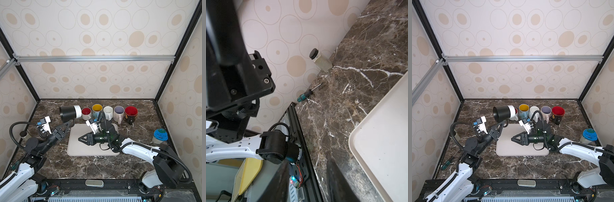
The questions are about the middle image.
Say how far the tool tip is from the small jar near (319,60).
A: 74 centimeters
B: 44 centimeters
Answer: B
